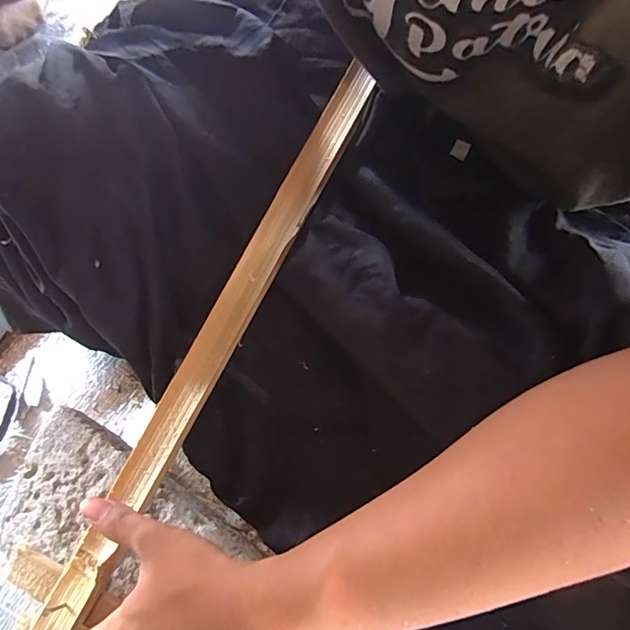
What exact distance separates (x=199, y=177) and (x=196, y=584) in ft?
0.840

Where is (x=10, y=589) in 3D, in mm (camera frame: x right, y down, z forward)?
(-264, 238, 335)

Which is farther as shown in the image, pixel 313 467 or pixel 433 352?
pixel 313 467

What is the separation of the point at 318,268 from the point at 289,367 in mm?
82

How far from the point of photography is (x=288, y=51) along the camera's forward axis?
0.346 m

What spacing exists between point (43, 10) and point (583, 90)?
78.4 centimetres

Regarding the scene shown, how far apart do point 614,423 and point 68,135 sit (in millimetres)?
326

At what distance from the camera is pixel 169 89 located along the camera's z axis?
31.5cm

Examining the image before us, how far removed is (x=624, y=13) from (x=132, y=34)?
0.307m

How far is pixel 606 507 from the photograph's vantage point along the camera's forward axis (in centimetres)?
17.2

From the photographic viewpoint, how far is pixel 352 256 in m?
0.307

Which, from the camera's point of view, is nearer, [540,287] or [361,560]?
[361,560]

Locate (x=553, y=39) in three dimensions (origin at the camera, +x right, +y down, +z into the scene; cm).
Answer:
(11.3, -13.2, 23.8)

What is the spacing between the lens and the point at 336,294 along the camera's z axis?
0.982 feet

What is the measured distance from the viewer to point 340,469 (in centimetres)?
33.5

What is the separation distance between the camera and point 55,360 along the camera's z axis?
0.432m

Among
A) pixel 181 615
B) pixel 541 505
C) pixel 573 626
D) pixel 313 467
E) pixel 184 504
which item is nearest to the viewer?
pixel 541 505

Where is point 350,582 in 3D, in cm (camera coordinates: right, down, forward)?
(1.5, 12.2, 18.9)

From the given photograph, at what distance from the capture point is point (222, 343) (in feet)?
0.987

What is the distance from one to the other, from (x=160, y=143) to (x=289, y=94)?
4.26 inches

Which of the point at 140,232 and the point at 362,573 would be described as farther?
the point at 140,232

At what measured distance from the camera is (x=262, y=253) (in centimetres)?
31.9

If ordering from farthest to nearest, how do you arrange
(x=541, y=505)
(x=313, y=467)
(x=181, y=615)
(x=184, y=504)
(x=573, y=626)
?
(x=313, y=467) > (x=184, y=504) > (x=573, y=626) > (x=181, y=615) > (x=541, y=505)
